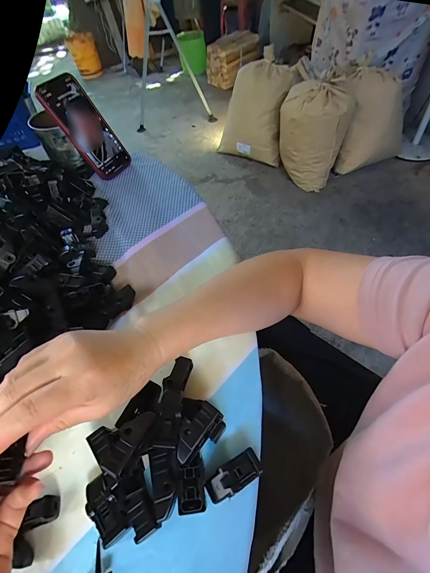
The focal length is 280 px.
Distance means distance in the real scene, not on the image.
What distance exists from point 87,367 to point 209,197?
164.1cm

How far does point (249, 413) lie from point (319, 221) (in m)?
1.453

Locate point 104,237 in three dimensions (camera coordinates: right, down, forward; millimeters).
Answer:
(-170, -75, 431)

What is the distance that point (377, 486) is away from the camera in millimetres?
227

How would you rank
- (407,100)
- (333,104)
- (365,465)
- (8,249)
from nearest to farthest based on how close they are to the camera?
(365,465), (8,249), (333,104), (407,100)

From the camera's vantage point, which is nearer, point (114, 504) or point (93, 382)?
point (93, 382)

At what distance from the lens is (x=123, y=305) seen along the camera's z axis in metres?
0.335

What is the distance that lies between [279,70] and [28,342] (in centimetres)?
198.6

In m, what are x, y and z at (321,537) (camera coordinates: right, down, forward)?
(0.137, 0.324, 0.363)

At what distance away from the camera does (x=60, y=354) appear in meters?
0.194

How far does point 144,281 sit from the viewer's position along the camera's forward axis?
1.212 ft

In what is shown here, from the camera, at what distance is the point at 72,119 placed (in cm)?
46.7

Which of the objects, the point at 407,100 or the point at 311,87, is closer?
the point at 311,87

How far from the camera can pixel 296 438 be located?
50.5 centimetres

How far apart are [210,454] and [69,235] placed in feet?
1.052

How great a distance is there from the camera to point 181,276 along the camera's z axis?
36.1 cm

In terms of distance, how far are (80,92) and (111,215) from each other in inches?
8.82

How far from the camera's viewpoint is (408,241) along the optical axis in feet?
4.910

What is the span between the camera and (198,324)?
0.883ft

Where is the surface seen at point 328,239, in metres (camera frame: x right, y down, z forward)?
(0.600, -0.249, 1.490)

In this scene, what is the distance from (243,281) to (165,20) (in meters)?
2.529

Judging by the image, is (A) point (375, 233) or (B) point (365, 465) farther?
(A) point (375, 233)

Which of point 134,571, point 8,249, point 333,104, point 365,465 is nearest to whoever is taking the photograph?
point 134,571
